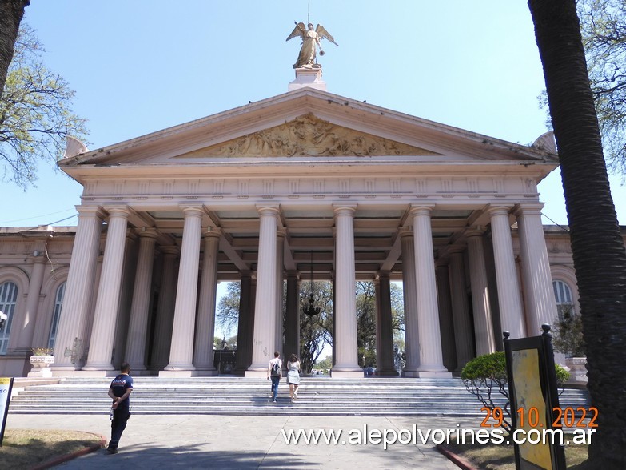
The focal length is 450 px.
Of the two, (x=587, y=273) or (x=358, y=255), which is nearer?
(x=587, y=273)

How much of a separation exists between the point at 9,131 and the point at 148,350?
551 inches

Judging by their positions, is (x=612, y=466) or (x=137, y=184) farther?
(x=137, y=184)

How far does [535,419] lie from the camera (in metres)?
4.88

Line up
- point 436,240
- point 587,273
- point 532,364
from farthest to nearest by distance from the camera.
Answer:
1. point 436,240
2. point 587,273
3. point 532,364

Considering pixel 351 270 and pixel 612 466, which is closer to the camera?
pixel 612 466

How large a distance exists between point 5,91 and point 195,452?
16143 mm

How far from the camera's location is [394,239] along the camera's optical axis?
24.7 metres

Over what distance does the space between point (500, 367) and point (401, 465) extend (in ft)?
10.1

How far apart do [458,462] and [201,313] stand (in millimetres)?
16447

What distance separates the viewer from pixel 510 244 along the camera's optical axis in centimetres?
1847

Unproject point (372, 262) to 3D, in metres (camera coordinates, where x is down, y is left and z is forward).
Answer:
(1.74, -3.78, 28.67)

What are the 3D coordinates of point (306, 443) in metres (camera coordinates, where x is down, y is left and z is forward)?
(3.85, 0.12, 8.33)

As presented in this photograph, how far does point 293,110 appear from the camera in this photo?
1997cm

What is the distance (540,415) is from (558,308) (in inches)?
917

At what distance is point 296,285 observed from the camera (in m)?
29.8

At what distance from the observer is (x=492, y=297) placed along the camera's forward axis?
2225 cm

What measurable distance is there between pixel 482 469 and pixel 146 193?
17143 mm

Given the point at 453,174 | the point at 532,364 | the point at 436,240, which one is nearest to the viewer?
the point at 532,364

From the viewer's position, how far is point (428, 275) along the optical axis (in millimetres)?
18062

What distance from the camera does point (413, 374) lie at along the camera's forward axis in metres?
18.5

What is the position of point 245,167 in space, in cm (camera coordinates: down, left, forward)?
(-286, 286, 1909)

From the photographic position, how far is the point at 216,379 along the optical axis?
16.5 m
